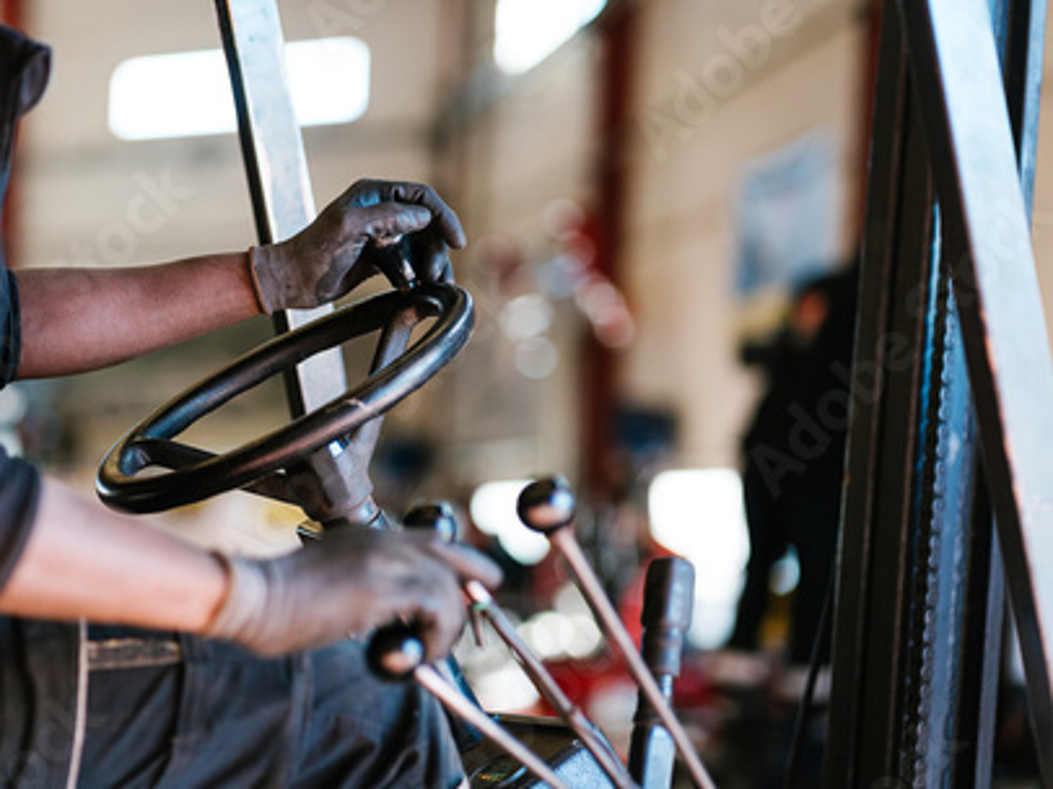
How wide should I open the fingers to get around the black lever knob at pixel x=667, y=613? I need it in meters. 0.037 m
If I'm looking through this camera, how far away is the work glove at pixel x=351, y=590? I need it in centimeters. 137.6 cm
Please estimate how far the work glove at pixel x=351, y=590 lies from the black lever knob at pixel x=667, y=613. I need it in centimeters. 32.0 cm
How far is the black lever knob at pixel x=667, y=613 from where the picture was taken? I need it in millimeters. 1583 mm
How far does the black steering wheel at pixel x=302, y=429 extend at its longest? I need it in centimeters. 34.4 cm
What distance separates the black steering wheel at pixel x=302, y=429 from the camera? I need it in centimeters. 156.8 cm
